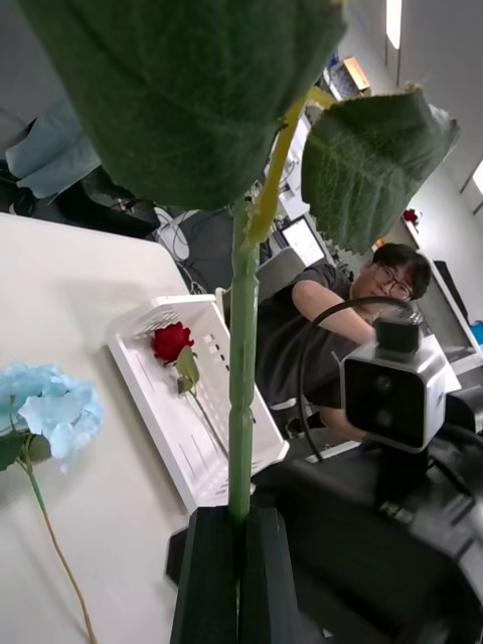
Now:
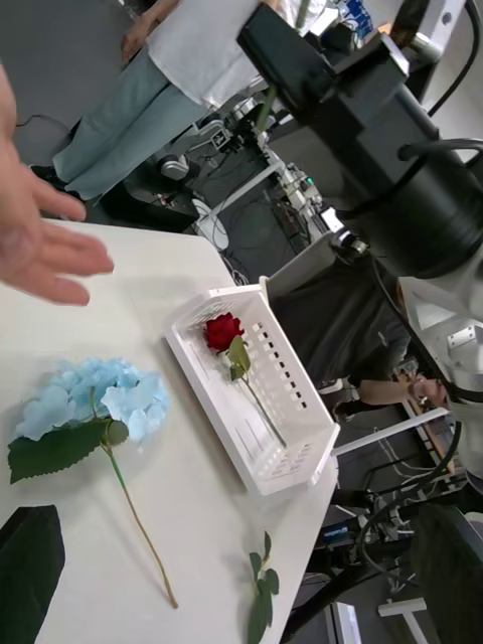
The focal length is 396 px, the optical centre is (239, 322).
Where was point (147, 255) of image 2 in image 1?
[95, 256]
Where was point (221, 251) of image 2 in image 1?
[181, 261]
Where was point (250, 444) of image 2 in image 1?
[194, 461]
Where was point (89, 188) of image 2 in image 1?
[43, 186]
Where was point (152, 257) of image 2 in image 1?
[100, 259]
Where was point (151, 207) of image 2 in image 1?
[110, 212]
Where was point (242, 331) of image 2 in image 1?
[191, 342]
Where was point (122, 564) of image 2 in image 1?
[34, 600]
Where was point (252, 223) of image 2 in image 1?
[213, 236]
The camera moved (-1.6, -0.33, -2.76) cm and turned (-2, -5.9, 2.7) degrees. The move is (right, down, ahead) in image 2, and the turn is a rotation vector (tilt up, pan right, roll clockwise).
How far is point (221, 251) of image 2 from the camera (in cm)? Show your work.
Same point in image 1: (181, 261)
Lens distortion: small
Corrected for the turn = (181, 261) rotated by (2, 5.9, -2.7) degrees = (219, 249)
Disparity in x = 219 - 221 = -2 px, too small to triangulate
Depth by eye ≈ 293.2 cm
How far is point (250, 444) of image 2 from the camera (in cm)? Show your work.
Same point in image 1: (194, 461)
Lens distortion: small
Corrected for the turn = (194, 461) rotated by (2, 5.9, -2.7) degrees = (241, 446)
Disparity in x = 241 - 250 = -9 px, too small to triangulate
Depth by eye ≈ 74.6 cm
